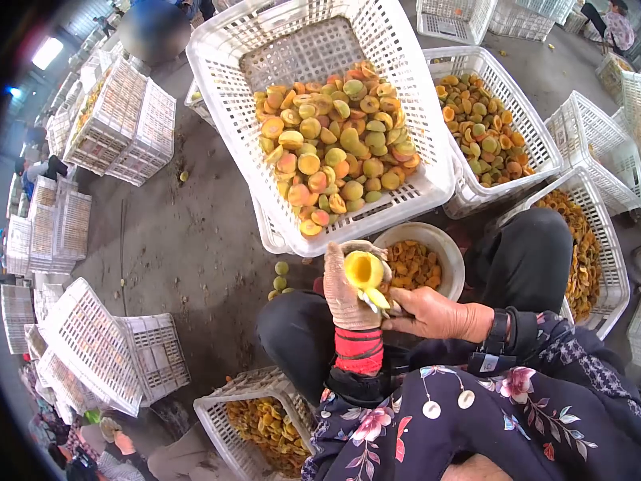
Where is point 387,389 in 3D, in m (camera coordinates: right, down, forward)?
(0.093, 0.222, 0.308)

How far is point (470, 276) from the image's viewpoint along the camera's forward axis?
56.1 centimetres

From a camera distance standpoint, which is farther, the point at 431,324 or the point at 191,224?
the point at 191,224

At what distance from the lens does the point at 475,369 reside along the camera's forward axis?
9.83 inches

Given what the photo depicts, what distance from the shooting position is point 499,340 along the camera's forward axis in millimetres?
246

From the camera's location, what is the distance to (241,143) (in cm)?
41.0

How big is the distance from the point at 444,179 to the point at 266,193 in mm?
351

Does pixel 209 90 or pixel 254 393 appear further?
pixel 254 393

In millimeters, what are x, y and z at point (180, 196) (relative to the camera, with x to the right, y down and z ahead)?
(-666, -205, 1014)

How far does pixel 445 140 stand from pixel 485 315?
315 millimetres

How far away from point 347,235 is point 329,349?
235 mm

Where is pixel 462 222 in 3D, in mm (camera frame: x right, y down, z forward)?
(465, -63, 714)

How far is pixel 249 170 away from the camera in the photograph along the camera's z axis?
41.9 centimetres

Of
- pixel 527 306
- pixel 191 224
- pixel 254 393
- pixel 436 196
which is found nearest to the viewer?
pixel 527 306

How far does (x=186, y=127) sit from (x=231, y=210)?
659 mm

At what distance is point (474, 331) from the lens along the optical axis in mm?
271

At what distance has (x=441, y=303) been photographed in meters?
0.29

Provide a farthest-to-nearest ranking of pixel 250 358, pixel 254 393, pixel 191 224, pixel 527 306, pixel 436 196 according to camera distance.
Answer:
1. pixel 191 224
2. pixel 250 358
3. pixel 254 393
4. pixel 436 196
5. pixel 527 306

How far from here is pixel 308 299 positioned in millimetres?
366

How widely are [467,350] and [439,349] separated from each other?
8.3 cm

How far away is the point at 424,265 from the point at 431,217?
0.16 meters

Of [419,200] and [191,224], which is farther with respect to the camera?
[191,224]

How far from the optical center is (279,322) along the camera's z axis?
350 millimetres
